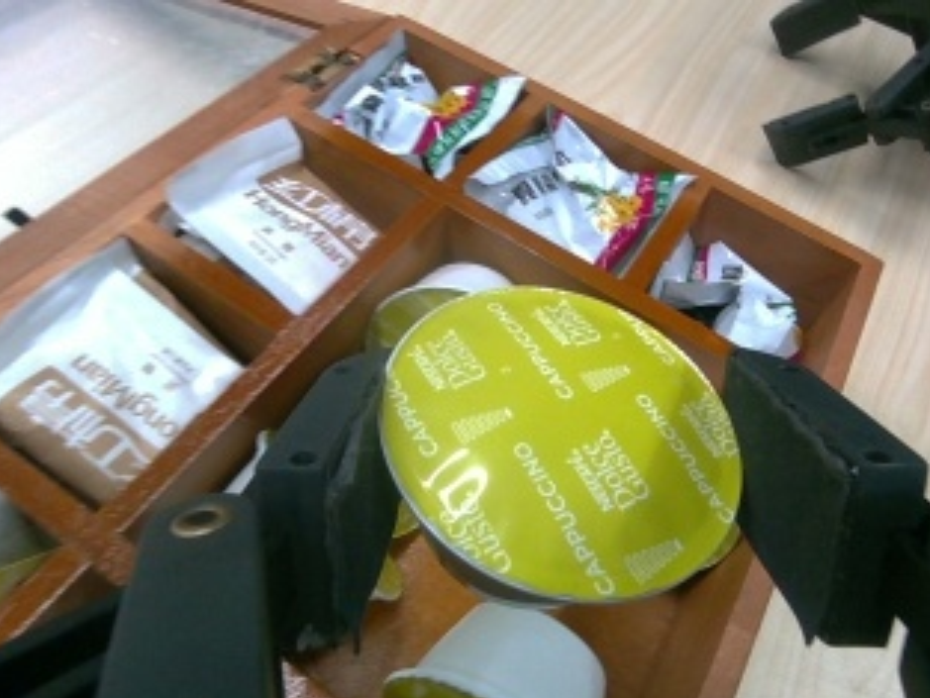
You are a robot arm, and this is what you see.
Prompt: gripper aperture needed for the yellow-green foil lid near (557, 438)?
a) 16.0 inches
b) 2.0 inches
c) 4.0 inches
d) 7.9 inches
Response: b

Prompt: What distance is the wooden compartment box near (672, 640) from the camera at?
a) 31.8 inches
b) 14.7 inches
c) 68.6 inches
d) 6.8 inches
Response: d

